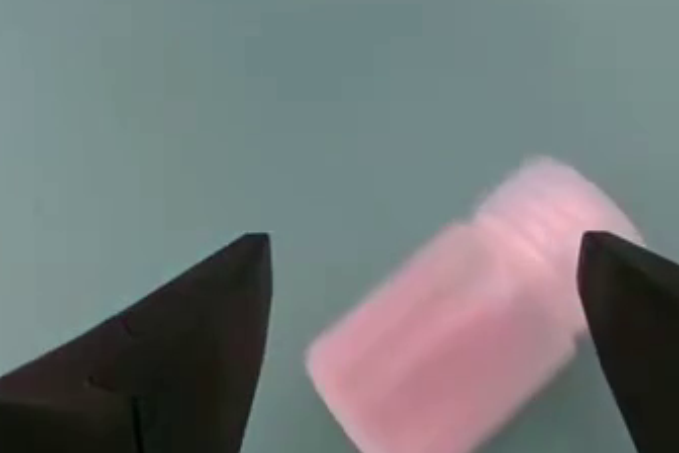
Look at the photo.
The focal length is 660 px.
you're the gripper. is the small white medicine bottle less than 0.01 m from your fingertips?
no
